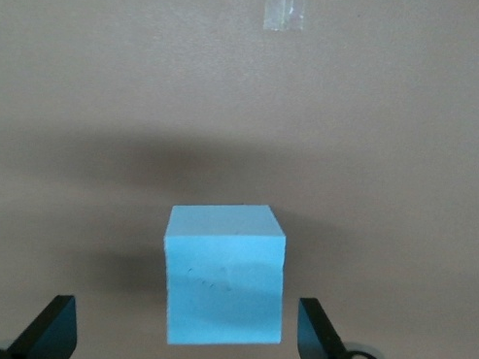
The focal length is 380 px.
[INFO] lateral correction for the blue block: right
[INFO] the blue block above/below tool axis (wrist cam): up by 15 mm
